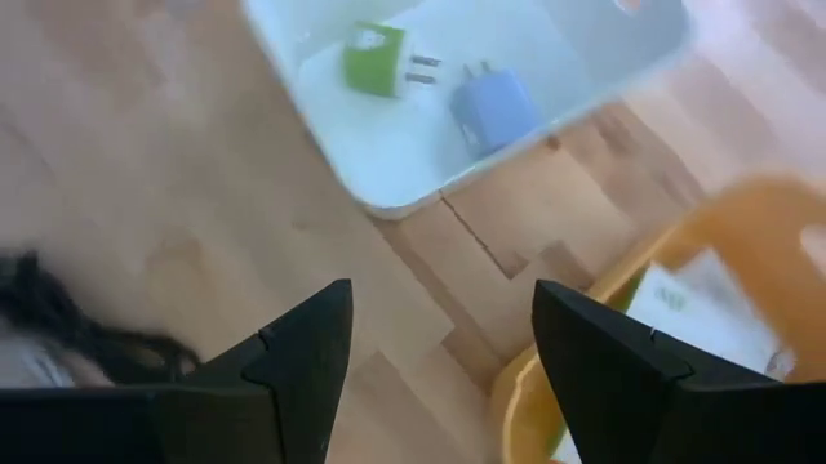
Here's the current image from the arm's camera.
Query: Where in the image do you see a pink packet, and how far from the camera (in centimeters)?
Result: No pink packet in view, so I can't say.
